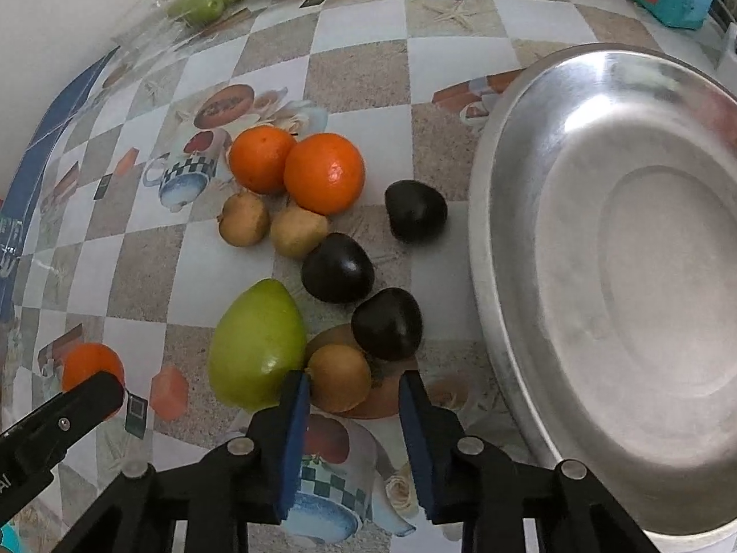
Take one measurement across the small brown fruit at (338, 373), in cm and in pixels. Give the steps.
Actual size ≈ 2.4 cm
Edges: (334, 344), (344, 411)
Size in the image = √((344 − 334)² + (411 − 344)²) = 68 px
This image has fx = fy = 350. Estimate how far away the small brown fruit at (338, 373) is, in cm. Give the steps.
Distance = focal length × actual size ÷ size in the image = 350 × 2.4 ÷ 68 = 12.4 cm
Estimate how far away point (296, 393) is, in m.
0.10
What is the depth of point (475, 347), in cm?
12.8
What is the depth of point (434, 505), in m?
0.06
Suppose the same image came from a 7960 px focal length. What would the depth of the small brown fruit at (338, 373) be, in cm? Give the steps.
Distance = focal length × actual size ÷ size in the image = 7960 × 2.4 ÷ 68 = 280.9 cm
